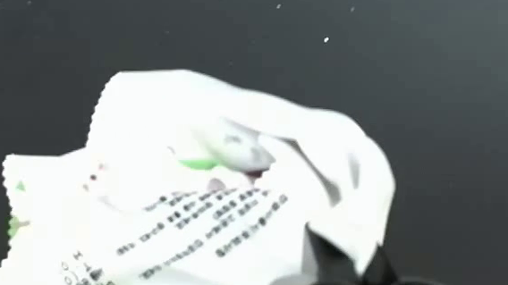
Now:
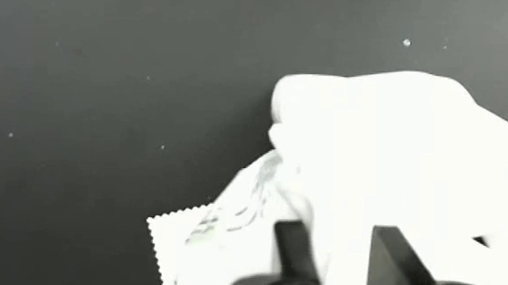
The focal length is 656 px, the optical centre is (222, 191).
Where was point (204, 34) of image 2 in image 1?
out of view
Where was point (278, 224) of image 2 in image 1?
moved
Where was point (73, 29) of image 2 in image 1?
out of view
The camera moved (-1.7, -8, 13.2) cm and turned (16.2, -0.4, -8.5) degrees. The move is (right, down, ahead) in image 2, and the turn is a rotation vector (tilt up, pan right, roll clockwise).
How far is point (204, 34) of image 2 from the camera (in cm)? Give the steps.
Match in image 1: out of view, so can't triangulate
Estimated depth ≈ 27.4 cm
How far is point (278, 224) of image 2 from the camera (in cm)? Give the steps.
Match in image 1: it moved, so can't triangulate
Estimated depth ≈ 16.5 cm
